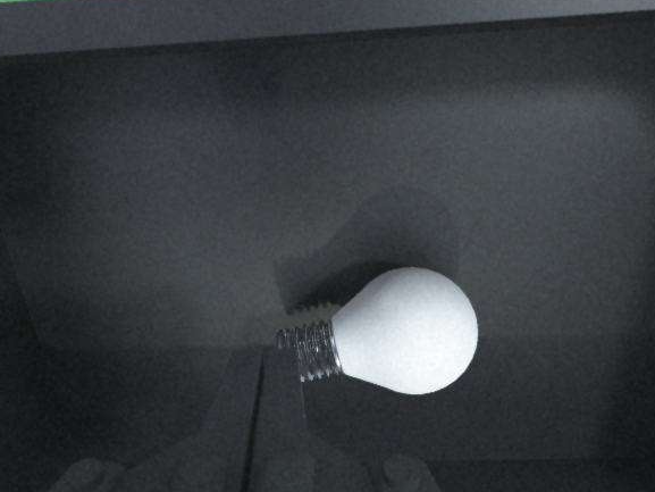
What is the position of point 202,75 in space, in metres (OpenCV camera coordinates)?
(-0.034, -0.045, 0.126)

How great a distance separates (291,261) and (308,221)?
0.047 feet

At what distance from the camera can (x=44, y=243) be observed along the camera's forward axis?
143 millimetres

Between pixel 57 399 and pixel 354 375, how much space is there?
11.3 centimetres

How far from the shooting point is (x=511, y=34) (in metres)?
0.124

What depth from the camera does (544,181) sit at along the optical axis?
138 millimetres

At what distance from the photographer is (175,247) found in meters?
0.144

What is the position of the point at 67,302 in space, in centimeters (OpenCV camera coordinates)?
(-8.6, 1.9, 15.0)

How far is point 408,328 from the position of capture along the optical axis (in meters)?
0.118

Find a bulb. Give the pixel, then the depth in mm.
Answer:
[393, 334], 119 mm

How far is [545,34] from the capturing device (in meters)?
0.124

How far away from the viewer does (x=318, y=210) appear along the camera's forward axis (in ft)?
0.460

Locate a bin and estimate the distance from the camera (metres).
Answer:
[280, 209], 0.140 metres

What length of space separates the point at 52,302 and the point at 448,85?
139 millimetres

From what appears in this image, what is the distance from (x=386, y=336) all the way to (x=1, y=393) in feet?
0.385

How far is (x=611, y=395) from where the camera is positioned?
0.167 meters
